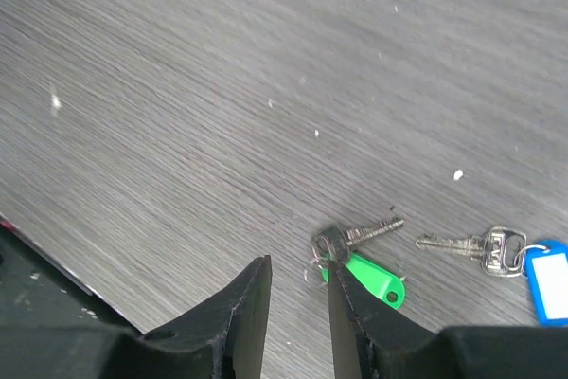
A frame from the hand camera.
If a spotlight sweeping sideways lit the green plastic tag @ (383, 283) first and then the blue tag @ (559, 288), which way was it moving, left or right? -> right
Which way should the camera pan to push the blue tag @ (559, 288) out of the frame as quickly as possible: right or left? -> left
